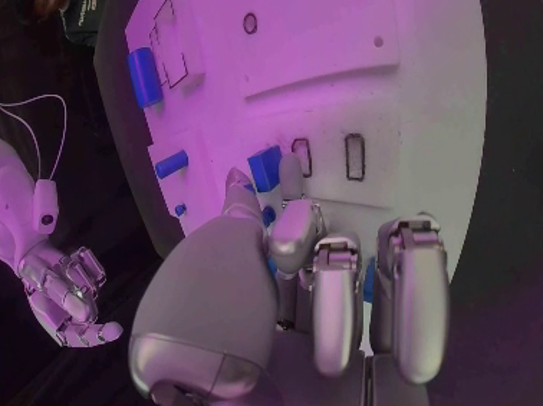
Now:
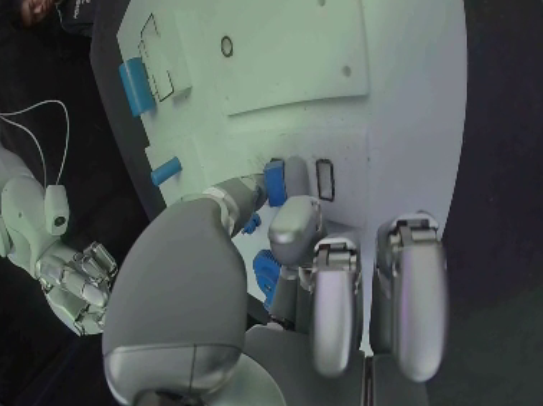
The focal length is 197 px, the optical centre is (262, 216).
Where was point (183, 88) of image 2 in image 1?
[197, 72]
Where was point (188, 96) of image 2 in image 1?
[201, 84]
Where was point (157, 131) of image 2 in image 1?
[162, 125]
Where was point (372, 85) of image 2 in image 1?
[401, 58]
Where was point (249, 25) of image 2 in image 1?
[276, 0]
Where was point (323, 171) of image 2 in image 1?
[353, 147]
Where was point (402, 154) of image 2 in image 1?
[432, 126]
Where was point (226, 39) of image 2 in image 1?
[250, 16]
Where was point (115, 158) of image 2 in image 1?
[113, 167]
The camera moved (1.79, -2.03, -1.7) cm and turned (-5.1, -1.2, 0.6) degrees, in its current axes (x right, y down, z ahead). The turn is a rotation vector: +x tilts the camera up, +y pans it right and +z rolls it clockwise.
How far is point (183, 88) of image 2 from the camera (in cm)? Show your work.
Match in image 1: (197, 72)
Lens distortion: too large to triangulate
Depth by eye ≈ 16.2 cm
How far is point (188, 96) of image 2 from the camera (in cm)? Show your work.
Match in image 1: (201, 84)
Lens distortion: too large to triangulate
Depth by eye ≈ 17.9 cm
